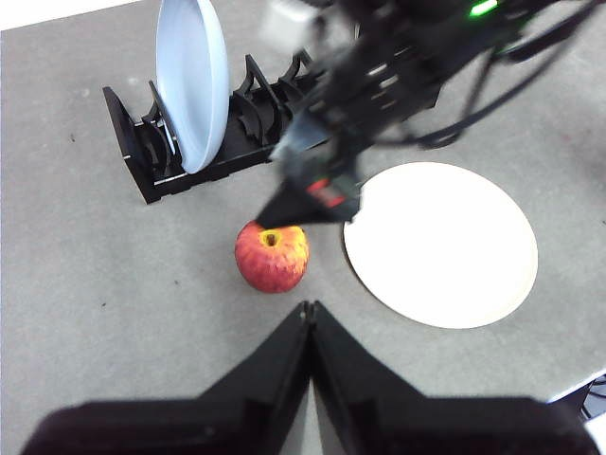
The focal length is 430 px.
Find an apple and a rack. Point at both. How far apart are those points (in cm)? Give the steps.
Apple: pixel (272, 257), depth ≈ 39.9 cm
Rack: pixel (143, 161), depth ≈ 48.8 cm
Difference in the image plane ≈ 18.4 cm
Depth difference = 48.8 − 39.9 = 8.9 cm
Straight-line distance = √(difference in the image plane² + depth difference²) = √(18.4² + 8.9²) = 20.4 cm
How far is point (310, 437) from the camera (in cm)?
38.3
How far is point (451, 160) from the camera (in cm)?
54.6
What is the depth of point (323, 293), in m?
0.450
